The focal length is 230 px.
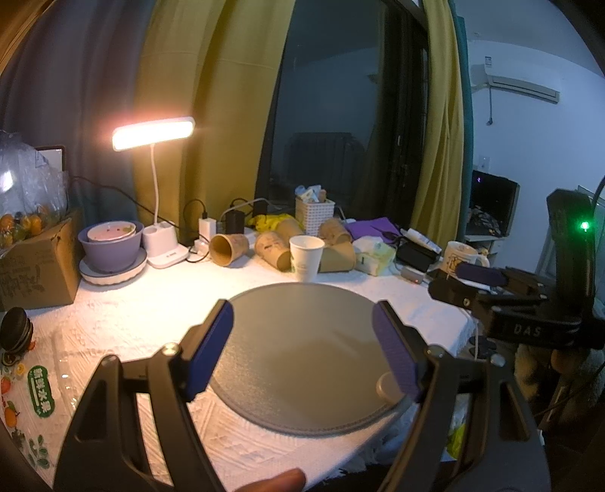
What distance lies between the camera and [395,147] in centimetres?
110.5

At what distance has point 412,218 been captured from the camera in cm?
116.1

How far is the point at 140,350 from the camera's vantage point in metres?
0.234

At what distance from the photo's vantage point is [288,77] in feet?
2.088

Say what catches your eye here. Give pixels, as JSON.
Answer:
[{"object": "green label", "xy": [40, 390]}]

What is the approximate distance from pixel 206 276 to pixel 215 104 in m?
0.403

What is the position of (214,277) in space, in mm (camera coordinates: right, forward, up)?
(-178, 453, -67)

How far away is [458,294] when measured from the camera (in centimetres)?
14.3

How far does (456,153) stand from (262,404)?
4.461ft

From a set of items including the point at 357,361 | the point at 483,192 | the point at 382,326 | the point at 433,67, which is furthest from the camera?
the point at 483,192

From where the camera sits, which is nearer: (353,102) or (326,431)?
(326,431)

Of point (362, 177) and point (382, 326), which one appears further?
point (362, 177)

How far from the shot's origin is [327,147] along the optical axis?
0.911 m

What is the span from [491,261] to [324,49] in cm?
180.6

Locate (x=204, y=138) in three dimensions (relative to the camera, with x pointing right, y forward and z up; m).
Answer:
(-0.233, 0.481, 0.258)

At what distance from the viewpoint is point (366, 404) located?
21.4cm

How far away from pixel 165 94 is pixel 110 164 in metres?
0.199

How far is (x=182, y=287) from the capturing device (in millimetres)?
399
